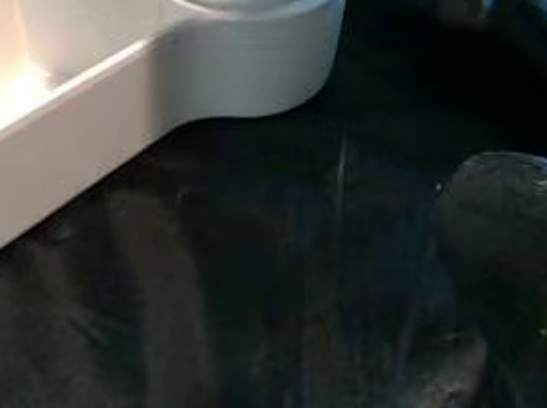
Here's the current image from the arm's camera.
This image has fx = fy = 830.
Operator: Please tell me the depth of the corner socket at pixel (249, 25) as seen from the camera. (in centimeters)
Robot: About 21.2 cm.
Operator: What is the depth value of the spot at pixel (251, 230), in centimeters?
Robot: Estimated at 20.9 cm.
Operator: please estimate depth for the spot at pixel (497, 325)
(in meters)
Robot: 0.097 m from the camera.
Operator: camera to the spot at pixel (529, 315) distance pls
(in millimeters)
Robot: Close to 88 mm.
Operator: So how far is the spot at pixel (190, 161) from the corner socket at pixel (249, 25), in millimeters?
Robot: Best guess: 40 mm.
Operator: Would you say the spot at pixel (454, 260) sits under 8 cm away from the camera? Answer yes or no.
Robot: no
